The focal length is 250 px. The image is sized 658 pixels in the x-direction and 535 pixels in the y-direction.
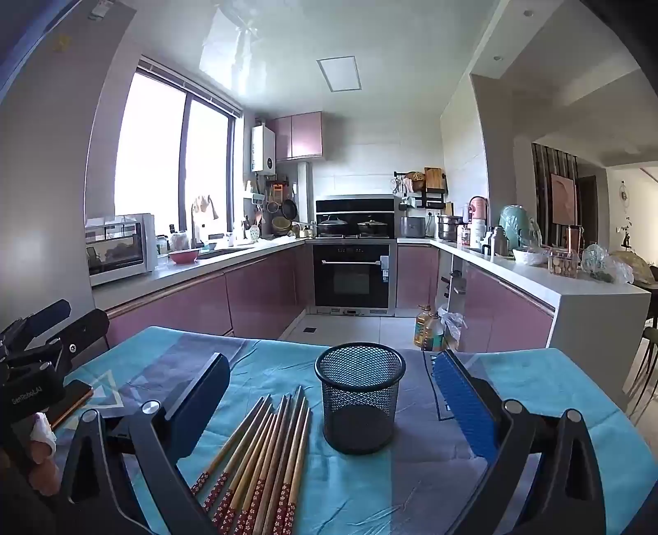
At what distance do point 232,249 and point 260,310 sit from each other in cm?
56.7

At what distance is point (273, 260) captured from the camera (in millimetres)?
1856

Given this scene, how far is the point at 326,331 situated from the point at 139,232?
174.0 cm

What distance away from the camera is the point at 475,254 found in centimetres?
112.0

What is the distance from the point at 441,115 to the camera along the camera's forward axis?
225.4 cm

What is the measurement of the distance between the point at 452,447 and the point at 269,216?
287.7 cm

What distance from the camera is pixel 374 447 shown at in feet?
0.732

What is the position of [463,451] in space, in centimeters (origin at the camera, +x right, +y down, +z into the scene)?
(14.3, 18.0, 20.1)

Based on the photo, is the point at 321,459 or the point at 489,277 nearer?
the point at 321,459

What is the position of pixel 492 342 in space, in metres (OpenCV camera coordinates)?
(0.672, 0.237, 0.872)

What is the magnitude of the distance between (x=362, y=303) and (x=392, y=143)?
6.245 ft

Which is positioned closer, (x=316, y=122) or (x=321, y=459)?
(x=321, y=459)

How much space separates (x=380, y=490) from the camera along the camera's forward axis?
0.570ft

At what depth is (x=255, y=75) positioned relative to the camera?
151.5cm

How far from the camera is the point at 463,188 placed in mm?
1996

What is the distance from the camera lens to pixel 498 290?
2.765 feet

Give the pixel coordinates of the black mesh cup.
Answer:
(360, 395)

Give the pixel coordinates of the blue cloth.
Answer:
(555, 383)

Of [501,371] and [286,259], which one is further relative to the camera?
[286,259]
